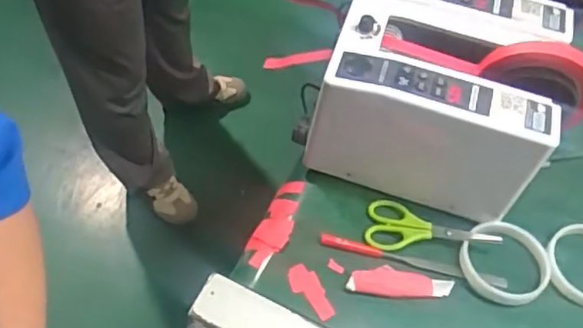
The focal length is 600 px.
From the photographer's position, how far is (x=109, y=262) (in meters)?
1.383

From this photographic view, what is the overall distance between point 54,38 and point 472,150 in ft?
2.658

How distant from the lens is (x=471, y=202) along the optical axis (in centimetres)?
61.0

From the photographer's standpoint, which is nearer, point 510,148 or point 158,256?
point 510,148

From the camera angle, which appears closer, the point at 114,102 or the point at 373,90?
the point at 373,90

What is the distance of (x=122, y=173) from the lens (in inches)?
54.13

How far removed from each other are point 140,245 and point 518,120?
1.057 m

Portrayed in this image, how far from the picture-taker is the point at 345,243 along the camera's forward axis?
0.599 metres

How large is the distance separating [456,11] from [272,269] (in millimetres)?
313

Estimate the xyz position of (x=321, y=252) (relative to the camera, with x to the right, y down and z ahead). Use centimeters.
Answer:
(2.9, 8.6, 59.2)

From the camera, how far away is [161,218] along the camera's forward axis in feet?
4.662

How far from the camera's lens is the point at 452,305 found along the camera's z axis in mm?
583

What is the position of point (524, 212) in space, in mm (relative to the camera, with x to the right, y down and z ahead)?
(241, 49, 634)

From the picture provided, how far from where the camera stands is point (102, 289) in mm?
1354

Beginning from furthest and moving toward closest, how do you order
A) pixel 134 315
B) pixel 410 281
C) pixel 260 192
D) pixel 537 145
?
pixel 260 192, pixel 134 315, pixel 410 281, pixel 537 145

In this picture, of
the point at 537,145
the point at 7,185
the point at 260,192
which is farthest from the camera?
the point at 260,192

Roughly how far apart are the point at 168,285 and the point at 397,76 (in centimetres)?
96.9

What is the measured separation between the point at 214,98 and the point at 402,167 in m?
1.074

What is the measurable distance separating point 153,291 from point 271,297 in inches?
33.61

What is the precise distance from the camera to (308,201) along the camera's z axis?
2.066ft

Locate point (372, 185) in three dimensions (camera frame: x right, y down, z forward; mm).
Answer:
(85, 23, 636)

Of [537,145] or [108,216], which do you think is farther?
[108,216]

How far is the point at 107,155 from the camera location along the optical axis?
1.344 metres
